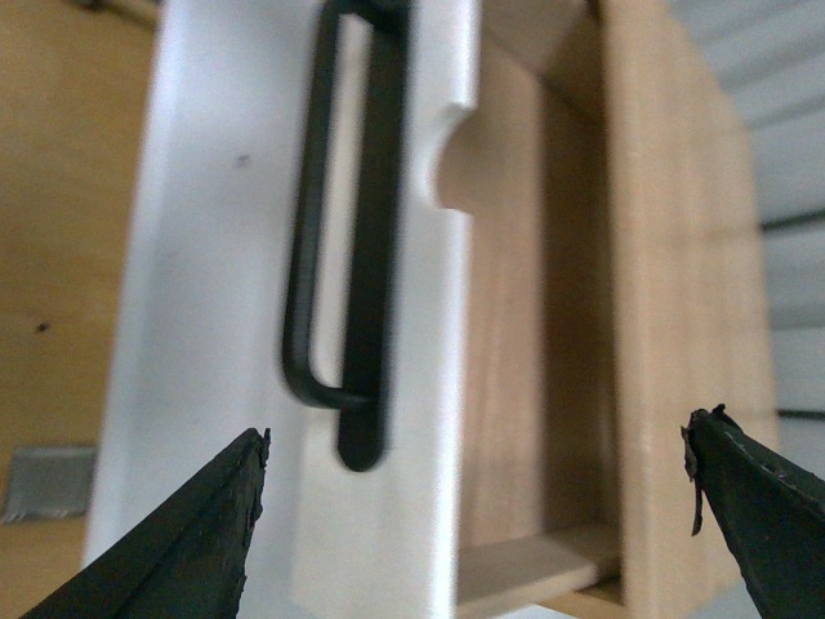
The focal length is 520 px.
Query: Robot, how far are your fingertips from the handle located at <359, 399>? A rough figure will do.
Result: About 7cm
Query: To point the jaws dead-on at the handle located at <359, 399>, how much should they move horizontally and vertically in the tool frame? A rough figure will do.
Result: Left: 3cm, then down: 4cm
